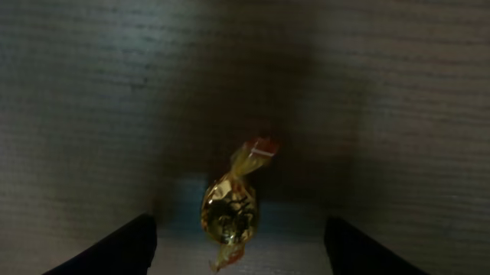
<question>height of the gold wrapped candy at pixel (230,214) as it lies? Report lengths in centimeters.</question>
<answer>1.5 centimeters.</answer>
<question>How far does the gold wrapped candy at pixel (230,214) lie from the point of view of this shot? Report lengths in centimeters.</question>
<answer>8.6 centimeters.</answer>
